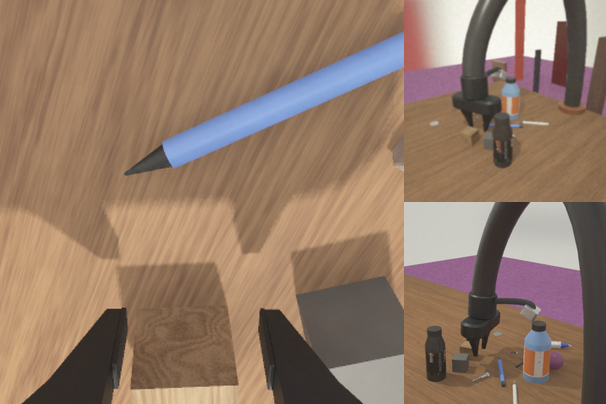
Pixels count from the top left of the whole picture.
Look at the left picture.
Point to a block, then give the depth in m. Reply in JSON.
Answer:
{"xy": [368, 347], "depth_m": 0.153}

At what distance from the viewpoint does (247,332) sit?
186 millimetres

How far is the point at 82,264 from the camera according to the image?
0.538 ft

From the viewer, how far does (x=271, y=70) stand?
13.1cm

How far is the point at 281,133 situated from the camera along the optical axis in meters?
0.14

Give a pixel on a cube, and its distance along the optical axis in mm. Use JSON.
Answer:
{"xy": [183, 380], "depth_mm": 152}

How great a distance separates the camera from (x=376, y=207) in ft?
0.52

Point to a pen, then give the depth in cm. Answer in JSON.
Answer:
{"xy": [330, 82], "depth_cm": 12.5}

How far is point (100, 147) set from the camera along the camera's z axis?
0.461 feet
